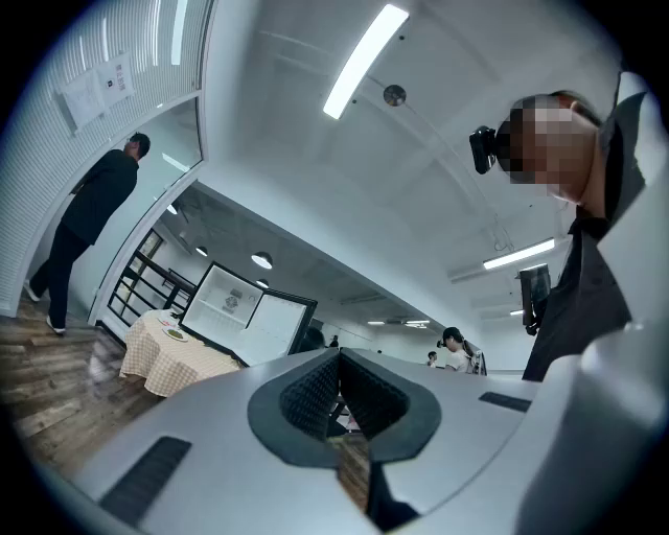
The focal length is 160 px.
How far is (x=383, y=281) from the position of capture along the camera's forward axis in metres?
2.529

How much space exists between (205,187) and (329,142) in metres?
1.978

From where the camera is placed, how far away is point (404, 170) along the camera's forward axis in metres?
2.201

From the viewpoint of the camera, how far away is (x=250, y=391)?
5.2 centimetres

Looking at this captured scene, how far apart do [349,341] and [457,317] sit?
3.318 meters

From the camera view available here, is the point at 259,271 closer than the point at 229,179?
No

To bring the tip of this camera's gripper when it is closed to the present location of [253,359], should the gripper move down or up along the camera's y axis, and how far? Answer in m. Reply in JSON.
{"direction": "down", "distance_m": 0.432}

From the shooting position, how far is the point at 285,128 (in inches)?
80.41

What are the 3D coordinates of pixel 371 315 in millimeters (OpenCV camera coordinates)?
(1223, 1634, 5393)

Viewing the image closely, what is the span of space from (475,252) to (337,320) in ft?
14.066

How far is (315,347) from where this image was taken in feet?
3.379

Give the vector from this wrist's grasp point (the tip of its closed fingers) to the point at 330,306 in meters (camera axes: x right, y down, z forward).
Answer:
(-0.210, 1.194, 5.002)

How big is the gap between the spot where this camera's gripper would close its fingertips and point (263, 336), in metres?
0.836

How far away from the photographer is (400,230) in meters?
3.072

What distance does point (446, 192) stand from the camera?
7.196 feet

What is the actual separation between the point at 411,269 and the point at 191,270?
6.179 meters

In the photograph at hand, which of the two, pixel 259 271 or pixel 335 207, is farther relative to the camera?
pixel 259 271

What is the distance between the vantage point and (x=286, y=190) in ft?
7.226

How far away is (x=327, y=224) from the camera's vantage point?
2360 mm

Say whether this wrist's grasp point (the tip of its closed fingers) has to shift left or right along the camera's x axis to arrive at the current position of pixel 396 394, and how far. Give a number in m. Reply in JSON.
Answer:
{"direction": "right", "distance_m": 0.018}

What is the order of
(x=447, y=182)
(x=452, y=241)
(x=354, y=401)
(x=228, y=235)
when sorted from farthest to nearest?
(x=228, y=235), (x=452, y=241), (x=447, y=182), (x=354, y=401)

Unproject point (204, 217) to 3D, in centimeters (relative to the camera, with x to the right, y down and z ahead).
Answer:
(-369.1, -142.7, 352.8)

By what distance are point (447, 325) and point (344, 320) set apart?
3109 millimetres

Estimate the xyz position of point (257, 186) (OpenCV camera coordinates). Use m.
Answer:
(-1.145, -1.194, 1.991)

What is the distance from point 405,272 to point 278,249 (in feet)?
10.275

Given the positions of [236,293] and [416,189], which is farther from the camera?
[416,189]

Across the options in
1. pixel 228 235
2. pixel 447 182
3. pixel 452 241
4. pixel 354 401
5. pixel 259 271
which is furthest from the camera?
pixel 259 271
